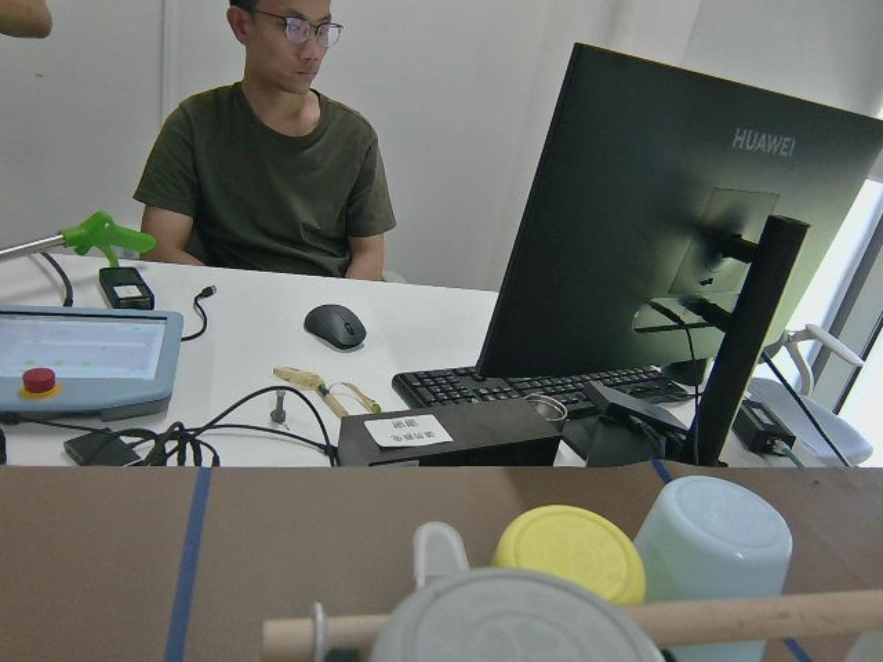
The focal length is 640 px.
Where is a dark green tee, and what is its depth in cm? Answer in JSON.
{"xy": [273, 200], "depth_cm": 130.7}
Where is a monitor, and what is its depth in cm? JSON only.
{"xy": [667, 162], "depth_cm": 59.5}
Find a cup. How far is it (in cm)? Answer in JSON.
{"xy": [712, 541], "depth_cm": 26.6}
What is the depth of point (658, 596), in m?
0.279
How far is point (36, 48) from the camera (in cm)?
193.1
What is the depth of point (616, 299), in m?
0.659
